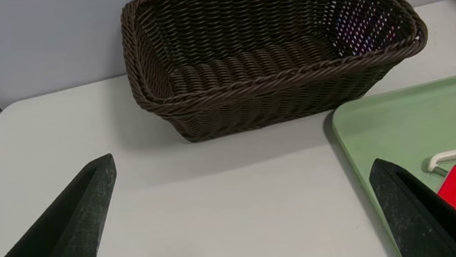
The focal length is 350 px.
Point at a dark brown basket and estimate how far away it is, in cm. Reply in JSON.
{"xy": [252, 54], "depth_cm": 48.0}
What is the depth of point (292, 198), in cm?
36.1
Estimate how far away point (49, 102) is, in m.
0.50
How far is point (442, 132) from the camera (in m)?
0.38
